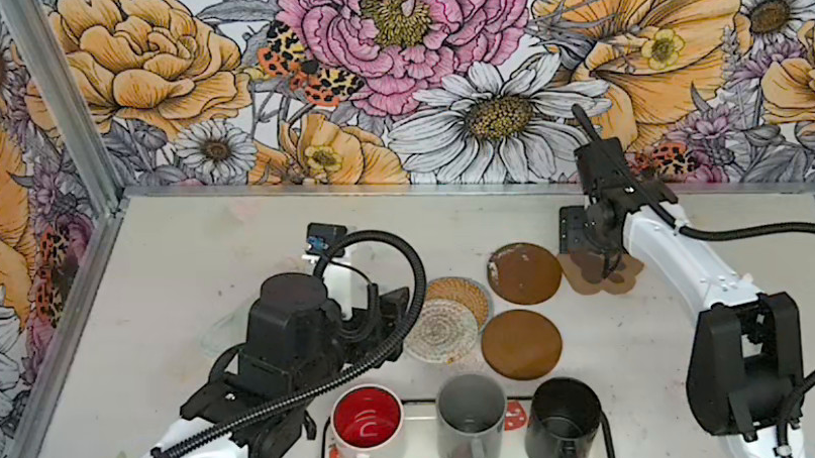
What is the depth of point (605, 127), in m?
1.203
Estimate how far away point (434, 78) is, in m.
1.130
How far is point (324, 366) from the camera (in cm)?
70.0
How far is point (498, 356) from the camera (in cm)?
104.4
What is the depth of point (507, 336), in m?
1.063
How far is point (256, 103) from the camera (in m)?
1.167
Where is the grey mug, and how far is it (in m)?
(470, 420), 0.936 m
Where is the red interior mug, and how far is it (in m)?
(366, 418), 0.949 m
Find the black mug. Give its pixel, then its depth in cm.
(564, 421), 94.8 cm
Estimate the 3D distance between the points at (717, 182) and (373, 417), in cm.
73.2
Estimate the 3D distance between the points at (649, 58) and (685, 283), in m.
0.460
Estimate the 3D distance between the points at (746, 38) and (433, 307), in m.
0.582
